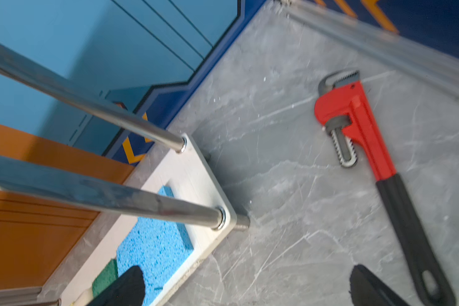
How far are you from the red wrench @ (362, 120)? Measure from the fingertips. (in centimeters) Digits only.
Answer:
24.5
